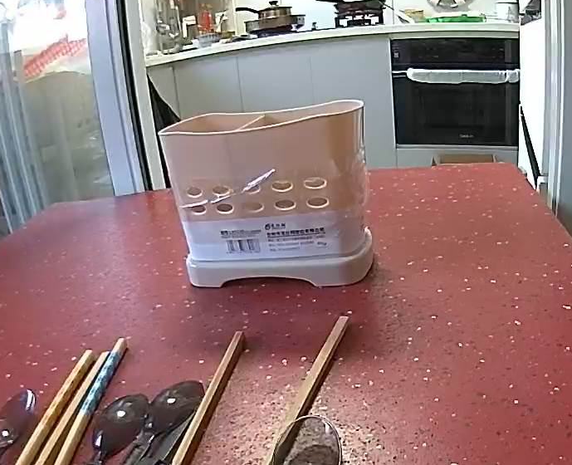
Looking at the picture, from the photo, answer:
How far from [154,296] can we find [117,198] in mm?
412

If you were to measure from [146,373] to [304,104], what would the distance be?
78.12 inches

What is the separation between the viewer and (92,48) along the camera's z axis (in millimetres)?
765

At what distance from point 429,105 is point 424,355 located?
186.4 cm

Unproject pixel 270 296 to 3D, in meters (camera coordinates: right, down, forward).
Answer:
(-0.012, 0.049, 0.390)

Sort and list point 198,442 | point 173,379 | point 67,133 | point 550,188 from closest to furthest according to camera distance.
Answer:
point 198,442 < point 173,379 < point 550,188 < point 67,133

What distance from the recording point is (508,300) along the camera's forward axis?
0.331 m

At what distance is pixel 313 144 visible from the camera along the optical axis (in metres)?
0.354

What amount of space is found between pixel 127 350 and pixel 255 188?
149 millimetres

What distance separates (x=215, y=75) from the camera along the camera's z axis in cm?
228.8

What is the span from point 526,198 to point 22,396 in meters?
0.510

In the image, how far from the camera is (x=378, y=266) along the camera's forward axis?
412 millimetres

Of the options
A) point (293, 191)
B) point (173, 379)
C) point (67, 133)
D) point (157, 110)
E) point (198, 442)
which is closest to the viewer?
point (198, 442)

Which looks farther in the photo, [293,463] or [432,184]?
[432,184]

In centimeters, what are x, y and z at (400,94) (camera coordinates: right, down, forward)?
(44.8, -57.9, 201.9)

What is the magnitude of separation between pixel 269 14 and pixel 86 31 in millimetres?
1721

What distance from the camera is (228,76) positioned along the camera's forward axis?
227.0 centimetres

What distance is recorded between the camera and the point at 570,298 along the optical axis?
1.041 ft

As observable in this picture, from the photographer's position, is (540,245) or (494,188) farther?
(494,188)

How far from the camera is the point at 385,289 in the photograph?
14.64 inches

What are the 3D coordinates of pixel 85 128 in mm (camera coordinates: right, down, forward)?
(-419, -223, 987)

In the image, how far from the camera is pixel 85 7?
740mm
